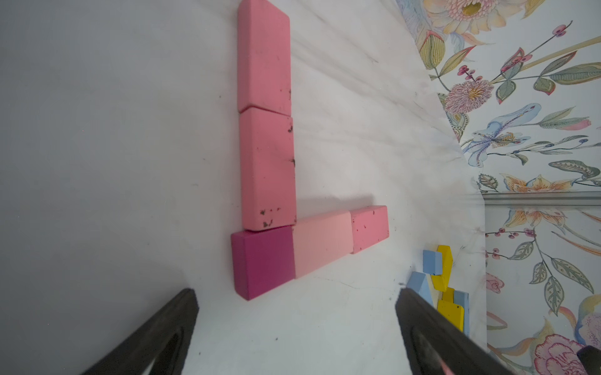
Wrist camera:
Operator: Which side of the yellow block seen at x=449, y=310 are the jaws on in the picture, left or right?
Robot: left
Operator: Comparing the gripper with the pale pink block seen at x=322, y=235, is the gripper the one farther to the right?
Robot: no
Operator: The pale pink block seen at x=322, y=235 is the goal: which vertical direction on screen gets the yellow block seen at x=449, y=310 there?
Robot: up
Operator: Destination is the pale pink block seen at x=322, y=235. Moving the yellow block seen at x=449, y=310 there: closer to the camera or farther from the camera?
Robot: closer
